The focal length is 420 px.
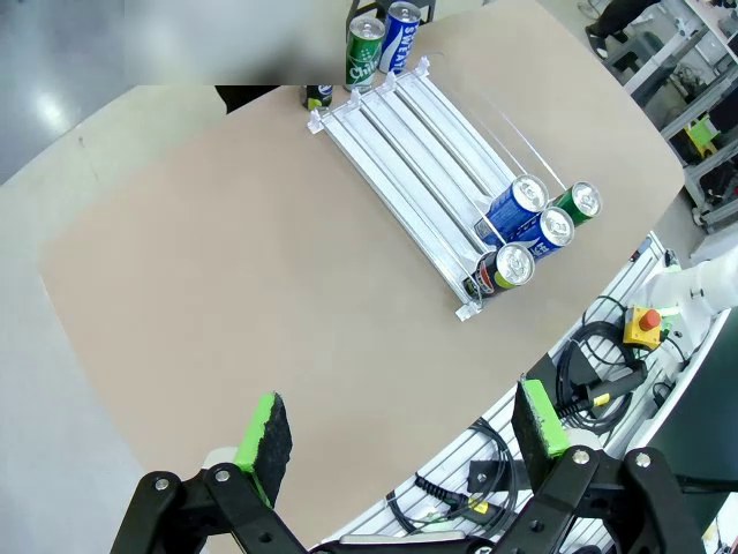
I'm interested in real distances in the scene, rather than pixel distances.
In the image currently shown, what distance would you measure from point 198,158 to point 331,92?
231mm

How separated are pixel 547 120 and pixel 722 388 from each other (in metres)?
0.759

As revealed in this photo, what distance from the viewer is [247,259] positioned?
1.845 feet

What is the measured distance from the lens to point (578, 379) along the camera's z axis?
0.740 m

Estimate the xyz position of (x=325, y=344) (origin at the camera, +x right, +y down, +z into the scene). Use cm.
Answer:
(-5.7, 8.4, 55.4)

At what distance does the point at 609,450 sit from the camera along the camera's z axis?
72.9 centimetres

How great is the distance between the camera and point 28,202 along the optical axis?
133.8 centimetres

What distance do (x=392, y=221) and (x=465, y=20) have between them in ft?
1.660

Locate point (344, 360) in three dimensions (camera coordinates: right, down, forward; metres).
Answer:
(-0.032, 0.106, 0.552)

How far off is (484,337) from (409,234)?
186 millimetres

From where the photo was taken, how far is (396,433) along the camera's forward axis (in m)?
0.541

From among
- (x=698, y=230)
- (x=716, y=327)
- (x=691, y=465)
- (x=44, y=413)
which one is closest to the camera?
(x=691, y=465)

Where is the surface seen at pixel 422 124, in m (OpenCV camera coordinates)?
(0.090, -0.258, 0.650)

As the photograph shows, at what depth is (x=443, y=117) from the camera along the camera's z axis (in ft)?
2.162

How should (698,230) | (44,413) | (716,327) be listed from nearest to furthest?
1. (716,327)
2. (44,413)
3. (698,230)

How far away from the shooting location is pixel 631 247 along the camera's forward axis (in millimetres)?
675

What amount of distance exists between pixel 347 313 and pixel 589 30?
2638 mm

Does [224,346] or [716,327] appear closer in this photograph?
[224,346]

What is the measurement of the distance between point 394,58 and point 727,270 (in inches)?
29.20

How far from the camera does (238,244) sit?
56.5cm

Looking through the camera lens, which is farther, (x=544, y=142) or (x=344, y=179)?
(x=544, y=142)

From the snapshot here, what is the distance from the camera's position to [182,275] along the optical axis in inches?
21.38
